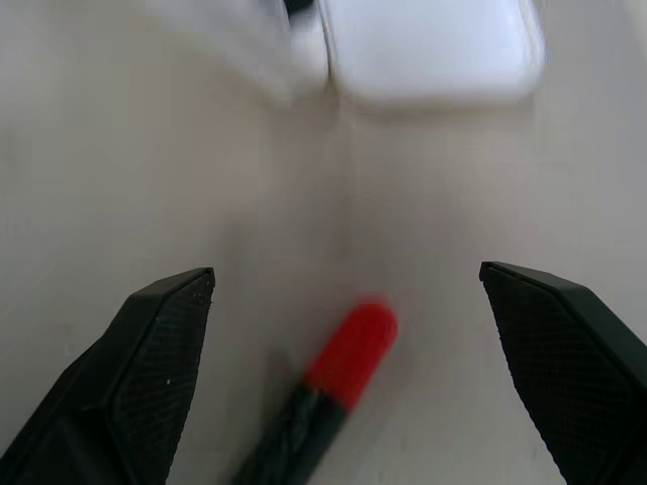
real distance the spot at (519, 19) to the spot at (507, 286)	14.1 cm
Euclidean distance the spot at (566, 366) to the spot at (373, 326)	6.5 cm
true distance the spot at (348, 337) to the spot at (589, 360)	7.4 cm
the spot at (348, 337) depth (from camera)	12.7 cm
